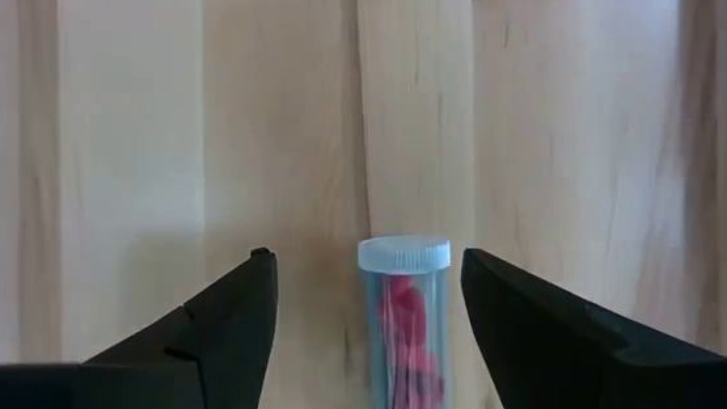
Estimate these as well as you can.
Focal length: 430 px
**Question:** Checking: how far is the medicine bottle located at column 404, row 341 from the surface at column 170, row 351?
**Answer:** It comes to 7.7 cm.

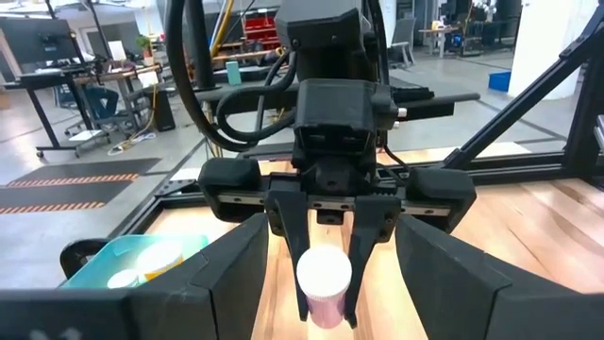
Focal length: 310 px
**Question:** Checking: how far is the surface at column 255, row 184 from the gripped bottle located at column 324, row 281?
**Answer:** It comes to 10.2 cm.

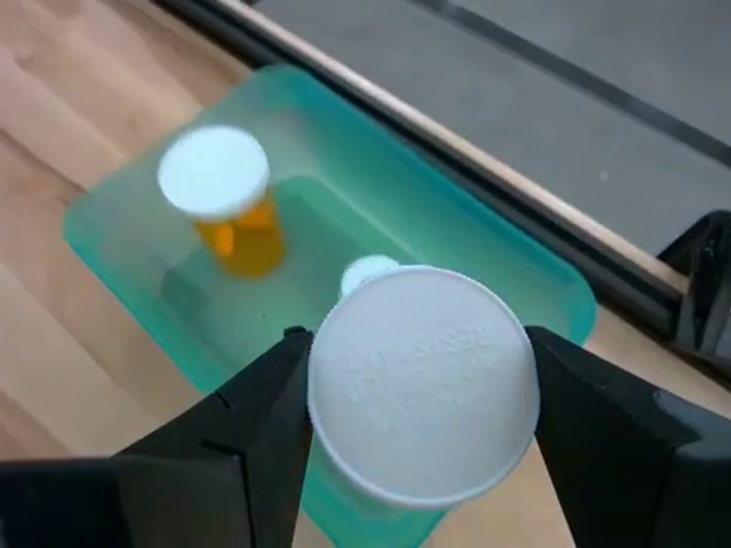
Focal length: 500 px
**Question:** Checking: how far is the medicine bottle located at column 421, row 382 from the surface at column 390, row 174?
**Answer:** It comes to 15.8 cm.

